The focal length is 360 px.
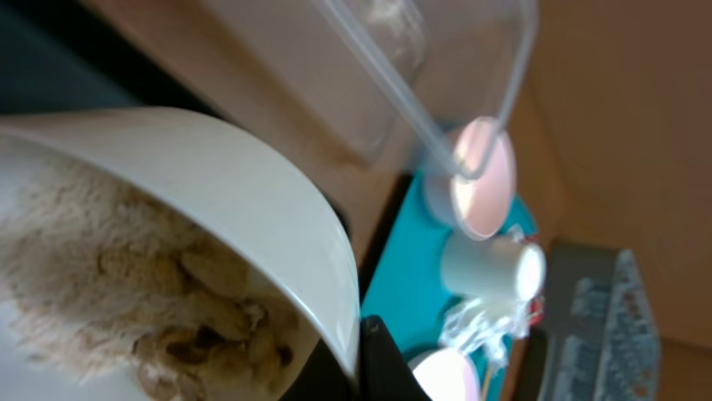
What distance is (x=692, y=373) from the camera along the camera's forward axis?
958 mm

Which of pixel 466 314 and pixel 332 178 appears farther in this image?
pixel 466 314

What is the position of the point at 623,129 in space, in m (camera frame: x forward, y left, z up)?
(0.533, -0.397, 0.107)

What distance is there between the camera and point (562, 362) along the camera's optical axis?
0.533m

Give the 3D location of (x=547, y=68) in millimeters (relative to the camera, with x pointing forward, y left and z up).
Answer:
(512, -272, 190)

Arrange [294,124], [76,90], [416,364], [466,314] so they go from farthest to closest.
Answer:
[466,314], [416,364], [294,124], [76,90]

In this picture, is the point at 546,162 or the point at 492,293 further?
the point at 546,162

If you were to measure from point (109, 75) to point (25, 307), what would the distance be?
0.138 metres

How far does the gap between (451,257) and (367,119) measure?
175 mm

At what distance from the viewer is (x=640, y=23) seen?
41.1cm

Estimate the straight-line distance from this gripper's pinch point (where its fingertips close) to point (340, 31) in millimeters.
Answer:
144

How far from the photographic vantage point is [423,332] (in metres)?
0.378

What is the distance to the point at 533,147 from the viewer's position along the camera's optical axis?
55.2 centimetres

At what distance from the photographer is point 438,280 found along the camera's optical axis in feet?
1.287

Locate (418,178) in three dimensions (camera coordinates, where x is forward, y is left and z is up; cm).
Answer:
(35.7, -6.1, 2.3)

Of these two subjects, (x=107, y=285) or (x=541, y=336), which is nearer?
(x=107, y=285)

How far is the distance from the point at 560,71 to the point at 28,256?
0.591 metres

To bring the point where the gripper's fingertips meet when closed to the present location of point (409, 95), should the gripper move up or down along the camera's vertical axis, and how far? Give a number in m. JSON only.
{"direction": "up", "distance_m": 0.094}

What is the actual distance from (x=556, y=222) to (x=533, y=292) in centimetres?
33.0

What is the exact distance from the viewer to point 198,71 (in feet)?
0.711

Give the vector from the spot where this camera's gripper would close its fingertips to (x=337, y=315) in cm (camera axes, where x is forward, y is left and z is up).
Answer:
(-2.3, 0.3, 1.1)

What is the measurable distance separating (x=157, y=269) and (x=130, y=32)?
151 mm

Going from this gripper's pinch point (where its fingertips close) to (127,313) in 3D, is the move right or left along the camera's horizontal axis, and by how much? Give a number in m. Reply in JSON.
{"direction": "left", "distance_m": 0.068}

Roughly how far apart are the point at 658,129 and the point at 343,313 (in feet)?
2.037

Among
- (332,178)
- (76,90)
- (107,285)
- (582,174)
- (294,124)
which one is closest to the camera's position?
(107,285)

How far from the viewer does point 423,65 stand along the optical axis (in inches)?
14.26

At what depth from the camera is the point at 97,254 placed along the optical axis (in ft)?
0.331
